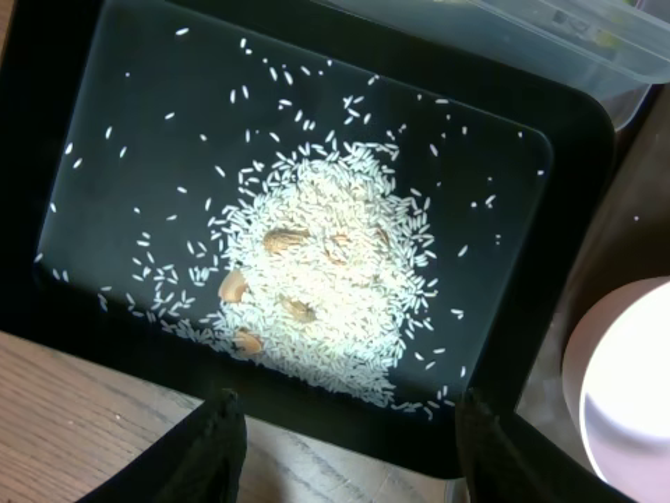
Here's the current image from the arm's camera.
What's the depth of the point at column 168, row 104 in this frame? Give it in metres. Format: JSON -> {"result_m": 0.238}
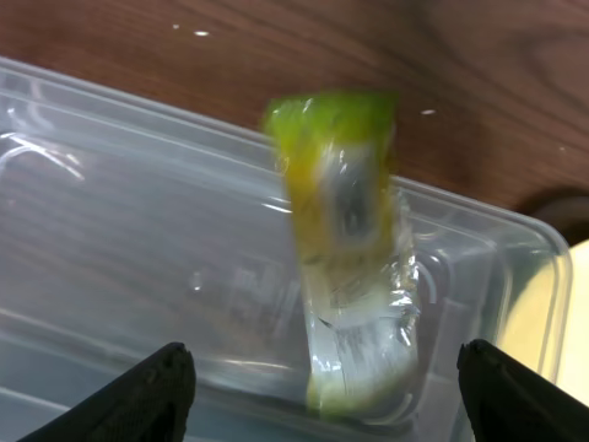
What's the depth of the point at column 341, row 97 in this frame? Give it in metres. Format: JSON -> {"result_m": 0.260}
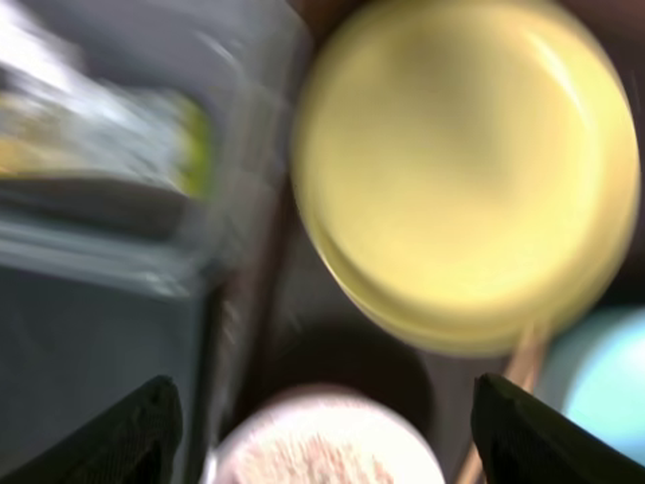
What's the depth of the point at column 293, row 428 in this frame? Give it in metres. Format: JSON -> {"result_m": 0.242}
